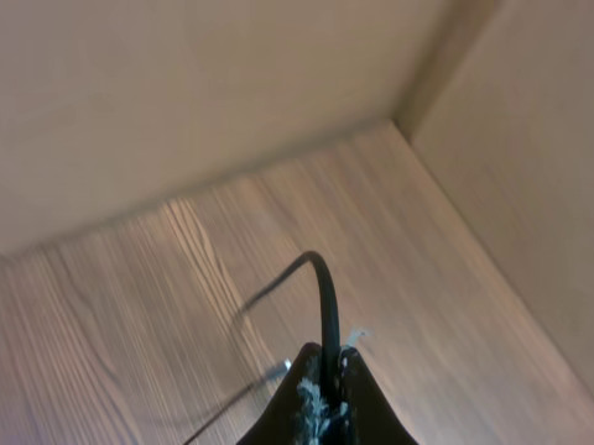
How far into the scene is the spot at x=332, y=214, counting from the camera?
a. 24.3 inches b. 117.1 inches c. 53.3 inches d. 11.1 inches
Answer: a
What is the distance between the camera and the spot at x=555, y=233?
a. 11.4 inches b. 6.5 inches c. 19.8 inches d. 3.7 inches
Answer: c
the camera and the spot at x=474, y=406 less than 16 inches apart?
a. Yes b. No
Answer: b
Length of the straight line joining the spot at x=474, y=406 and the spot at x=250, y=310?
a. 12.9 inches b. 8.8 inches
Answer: a
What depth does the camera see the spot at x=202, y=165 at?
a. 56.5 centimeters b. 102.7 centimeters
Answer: a
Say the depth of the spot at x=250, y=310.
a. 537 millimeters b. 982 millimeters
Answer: a
